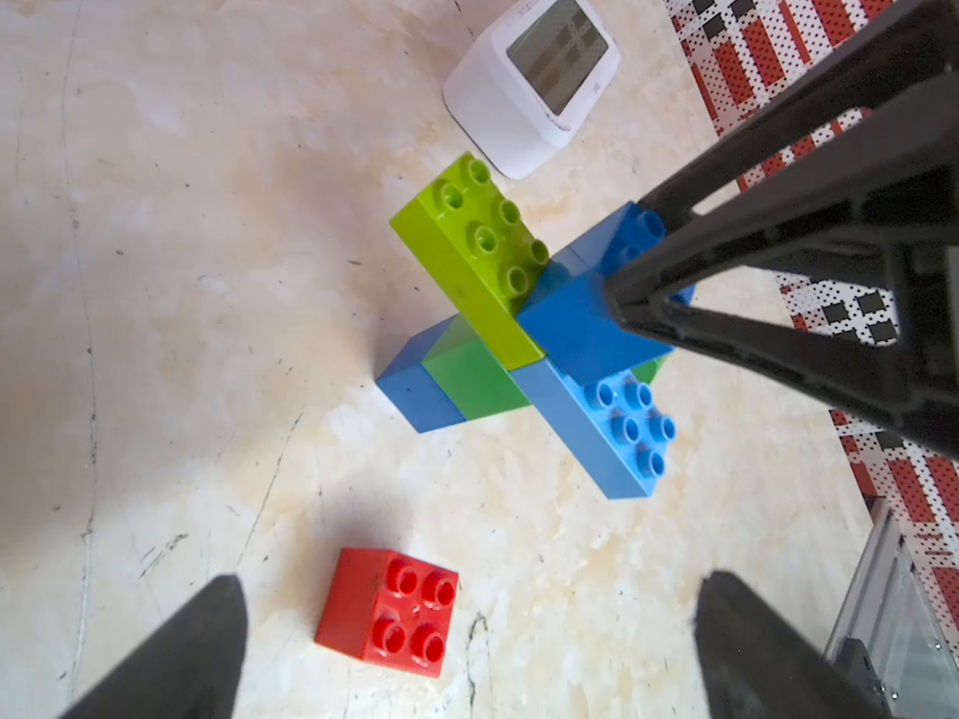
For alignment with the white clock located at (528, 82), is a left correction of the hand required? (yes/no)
no
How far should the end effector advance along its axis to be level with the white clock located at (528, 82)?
25.9 centimeters
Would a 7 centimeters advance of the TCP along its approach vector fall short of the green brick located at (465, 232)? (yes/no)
yes
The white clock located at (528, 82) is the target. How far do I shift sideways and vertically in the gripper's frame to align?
right 3.4 centimeters and up 5.8 centimeters
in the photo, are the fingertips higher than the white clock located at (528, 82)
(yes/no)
no
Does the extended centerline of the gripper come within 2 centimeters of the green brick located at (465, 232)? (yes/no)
no
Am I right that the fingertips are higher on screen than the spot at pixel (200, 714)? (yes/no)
yes
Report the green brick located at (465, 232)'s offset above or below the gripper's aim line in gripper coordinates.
up 3.2 centimeters
